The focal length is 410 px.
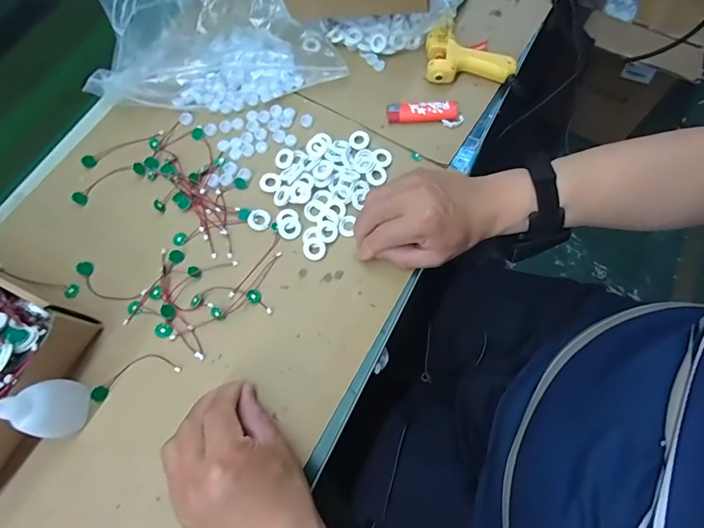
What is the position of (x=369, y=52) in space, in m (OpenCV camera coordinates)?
(0.023, -0.265, 0.506)

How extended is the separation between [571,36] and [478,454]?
0.545m

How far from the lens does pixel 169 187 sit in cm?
47.2

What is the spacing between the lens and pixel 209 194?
46.4 cm

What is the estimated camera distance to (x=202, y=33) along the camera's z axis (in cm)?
52.9

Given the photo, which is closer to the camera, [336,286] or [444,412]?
[336,286]

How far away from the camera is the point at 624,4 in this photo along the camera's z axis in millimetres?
1086

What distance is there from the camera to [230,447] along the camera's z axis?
0.321m

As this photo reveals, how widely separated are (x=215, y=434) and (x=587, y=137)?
1.271 m

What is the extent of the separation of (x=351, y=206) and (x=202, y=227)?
161mm

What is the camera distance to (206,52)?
52.7cm

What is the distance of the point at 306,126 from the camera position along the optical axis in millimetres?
485

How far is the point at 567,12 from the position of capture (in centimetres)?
51.8

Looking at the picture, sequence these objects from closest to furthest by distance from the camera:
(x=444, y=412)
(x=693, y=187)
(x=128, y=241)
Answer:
(x=693, y=187) < (x=128, y=241) < (x=444, y=412)

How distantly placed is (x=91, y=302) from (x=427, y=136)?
39.3 centimetres

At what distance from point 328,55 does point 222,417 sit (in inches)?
16.27

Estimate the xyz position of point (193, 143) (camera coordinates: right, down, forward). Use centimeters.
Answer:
(-18.1, -14.0, 48.9)

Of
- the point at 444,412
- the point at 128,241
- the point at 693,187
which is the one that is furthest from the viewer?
the point at 444,412

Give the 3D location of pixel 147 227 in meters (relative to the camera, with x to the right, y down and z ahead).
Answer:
(-0.218, -0.041, 0.465)

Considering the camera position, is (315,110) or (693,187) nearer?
(693,187)

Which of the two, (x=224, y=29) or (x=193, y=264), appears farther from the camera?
(x=224, y=29)

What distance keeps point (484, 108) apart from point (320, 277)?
28.2 cm

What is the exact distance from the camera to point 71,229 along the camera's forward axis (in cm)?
47.5
